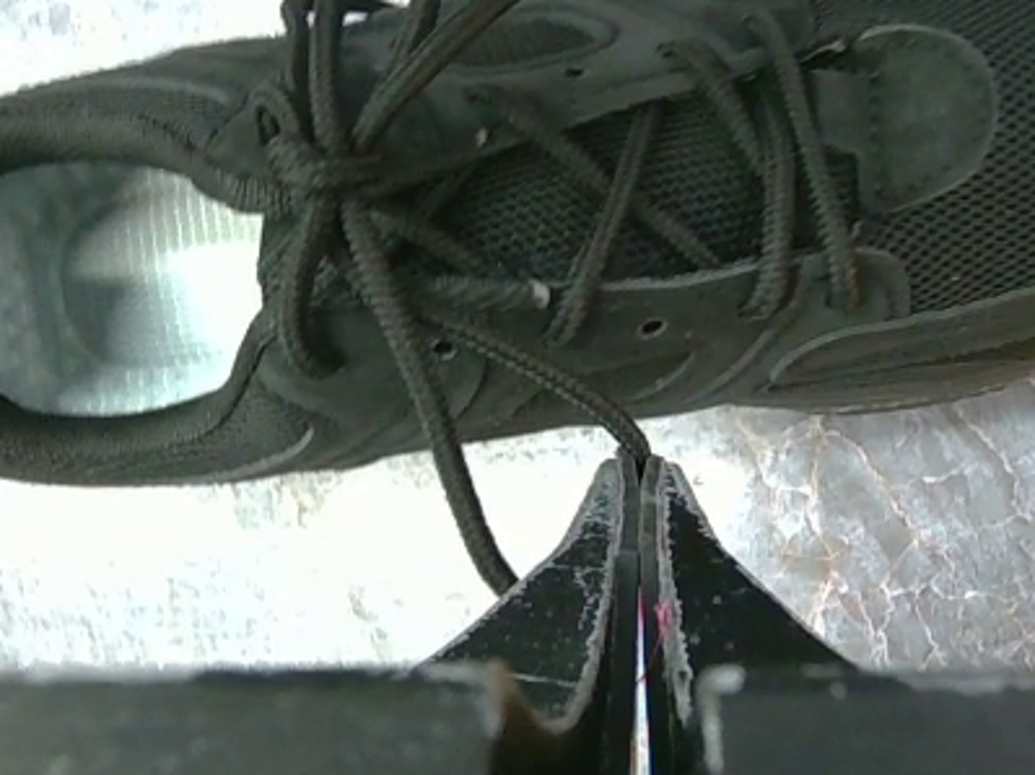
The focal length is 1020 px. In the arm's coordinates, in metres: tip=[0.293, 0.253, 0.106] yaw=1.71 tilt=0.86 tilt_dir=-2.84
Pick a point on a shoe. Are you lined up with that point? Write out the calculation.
Shoe: pixel (883, 156)
Spot straight below the gripper: (719, 432)
Error right in the picture ≈ 0.034 m
Error up in the picture ≈ 0.051 m
Picture right, in the arm's axes = (cos(yaw), sin(yaw)) = (cos(1.71), sin(1.71)) = (-0.139, 0.990)
Picture up, in the arm's axes = (-sin(yaw), cos(yaw)) = (-0.990, -0.139)
Move = error right × picture right + error up × picture up = 0.034 × (-0.139, 0.990) + 0.051 × (-0.990, -0.139) = (-0.055, 0.027) m
New position = tip + move = (0.293, 0.253) + (-0.055, 0.027) = (0.238, 0.280) m
Distance to move = √((-0.055)² + 0.027²) = 0.061 m
Lined up (within 0.02 m)? 0.061 ≥ 0.02, so no
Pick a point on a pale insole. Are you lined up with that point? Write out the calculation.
Pale insole: pixel (105, 296)
Spot straight below the gripper: (719, 432)
Error right in the picture ≈ -0.125 m
Error up in the picture ≈ 0.032 m
Picture right, in the arm's axes = (cos(yaw), sin(yaw)) = (cos(1.71), sin(1.71)) = (-0.139, 0.990)
Picture up, in the arm's axes = (-sin(yaw), cos(yaw)) = (-0.990, -0.139)
Move = error right × picture right + error up × picture up = -0.125 × (-0.139, 0.990) + 0.032 × (-0.990, -0.139) = (-0.014, -0.128) m
New position = tip + move = (0.293, 0.253) + (-0.014, -0.128) = (0.279, 0.125) m
Distance to move = √((-0.014)² + (-0.128)²) = 0.129 m
Lined up (within 0.02 m)? 0.129 ≥ 0.02, so no
